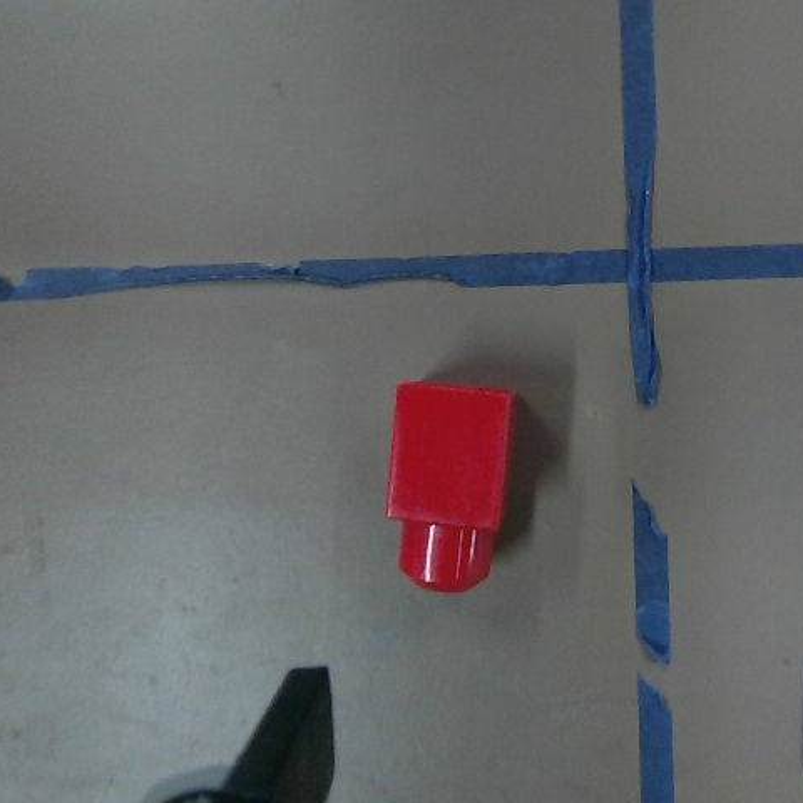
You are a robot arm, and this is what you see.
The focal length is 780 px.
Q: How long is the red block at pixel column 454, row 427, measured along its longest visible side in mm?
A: around 56 mm
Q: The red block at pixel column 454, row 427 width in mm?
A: around 31 mm
